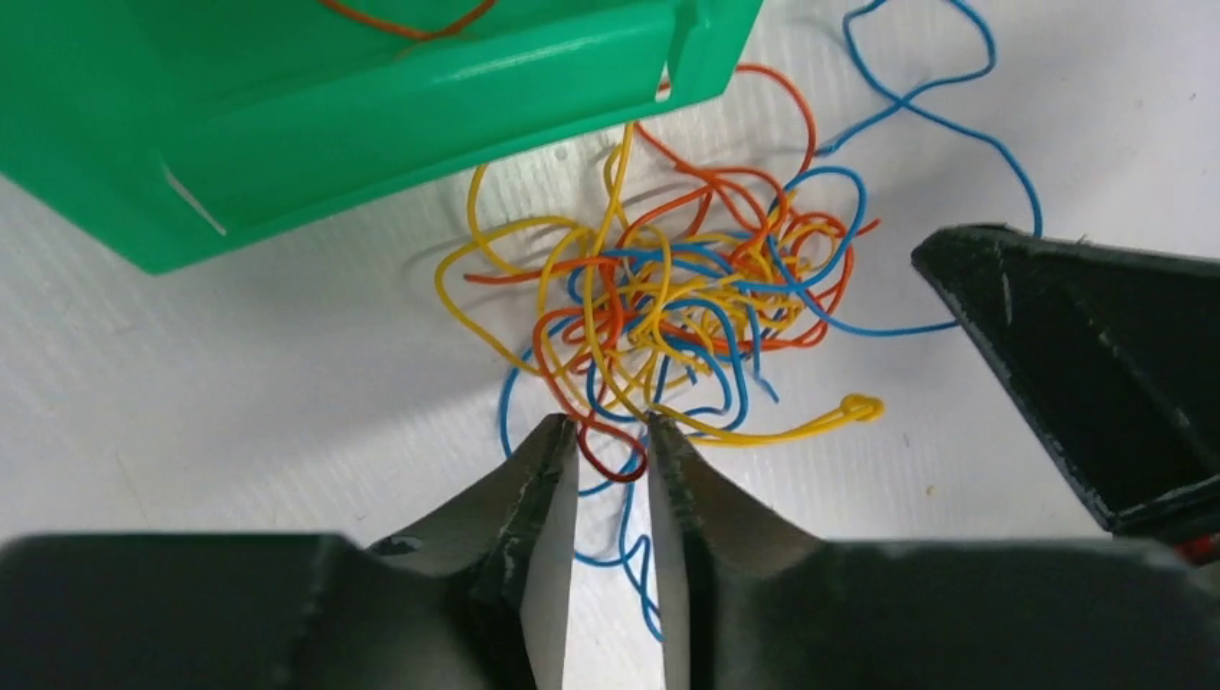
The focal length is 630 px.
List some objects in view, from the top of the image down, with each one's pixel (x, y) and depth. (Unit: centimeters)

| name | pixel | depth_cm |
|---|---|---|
| green plastic bin | [176, 134] | 8.4 |
| yellow string | [627, 375] | 17.8 |

